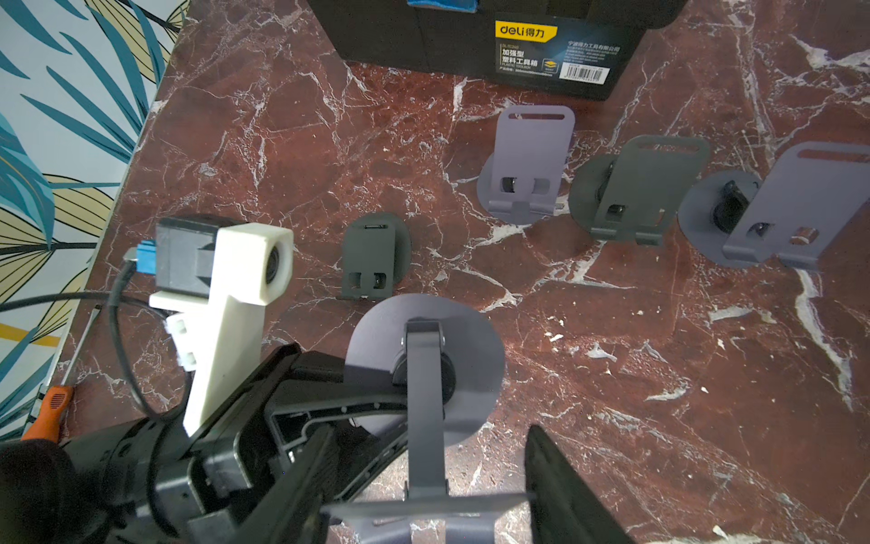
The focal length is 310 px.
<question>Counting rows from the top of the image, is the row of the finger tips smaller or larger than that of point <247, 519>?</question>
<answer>smaller</answer>
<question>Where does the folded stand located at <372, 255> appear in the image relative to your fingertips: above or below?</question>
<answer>above</answer>
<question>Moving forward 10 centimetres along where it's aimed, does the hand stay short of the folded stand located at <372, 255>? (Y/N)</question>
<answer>Y</answer>
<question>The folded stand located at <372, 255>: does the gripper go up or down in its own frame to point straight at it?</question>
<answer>down</answer>
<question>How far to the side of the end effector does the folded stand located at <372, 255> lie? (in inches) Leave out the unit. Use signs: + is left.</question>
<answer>2.4</answer>
